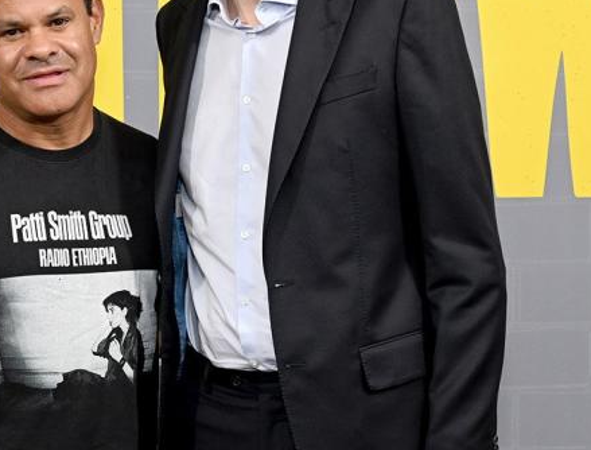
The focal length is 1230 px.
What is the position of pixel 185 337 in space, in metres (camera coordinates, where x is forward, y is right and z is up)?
(1.77, -0.16, -0.16)

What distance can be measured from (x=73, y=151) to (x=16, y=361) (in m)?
0.31

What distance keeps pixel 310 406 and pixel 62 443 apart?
340 mm

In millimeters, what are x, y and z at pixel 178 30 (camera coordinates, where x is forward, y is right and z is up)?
(1855, -177, 295)

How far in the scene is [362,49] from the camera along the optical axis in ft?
5.25

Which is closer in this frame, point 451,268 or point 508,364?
point 451,268

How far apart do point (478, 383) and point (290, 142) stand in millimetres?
387

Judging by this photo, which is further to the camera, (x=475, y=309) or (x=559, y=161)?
(x=559, y=161)

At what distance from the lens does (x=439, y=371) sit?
62.3 inches

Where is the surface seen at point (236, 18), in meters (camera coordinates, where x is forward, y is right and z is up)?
(1.74, -0.08, 0.29)

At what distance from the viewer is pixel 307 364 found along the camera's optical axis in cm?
161

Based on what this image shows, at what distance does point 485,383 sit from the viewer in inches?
62.3

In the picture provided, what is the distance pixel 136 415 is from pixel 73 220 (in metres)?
0.29

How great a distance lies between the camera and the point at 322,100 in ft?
5.24

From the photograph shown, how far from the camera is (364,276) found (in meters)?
1.60

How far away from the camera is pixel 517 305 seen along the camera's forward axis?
8.93 ft

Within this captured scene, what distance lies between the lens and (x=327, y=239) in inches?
63.0

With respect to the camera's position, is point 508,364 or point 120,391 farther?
point 508,364

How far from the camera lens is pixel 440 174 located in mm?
1556

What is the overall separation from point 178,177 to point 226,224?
114 mm

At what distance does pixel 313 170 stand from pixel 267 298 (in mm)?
179
